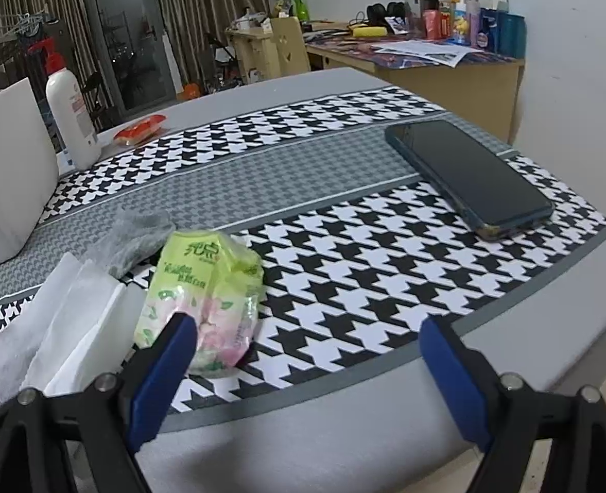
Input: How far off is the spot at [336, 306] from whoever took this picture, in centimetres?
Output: 15.9
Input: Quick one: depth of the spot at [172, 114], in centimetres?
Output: 44.9
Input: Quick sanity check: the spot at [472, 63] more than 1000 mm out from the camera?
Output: No
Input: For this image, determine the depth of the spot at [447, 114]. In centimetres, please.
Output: 32.6
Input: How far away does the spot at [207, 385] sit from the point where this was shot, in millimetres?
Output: 134
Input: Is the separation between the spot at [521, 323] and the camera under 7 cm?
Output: No
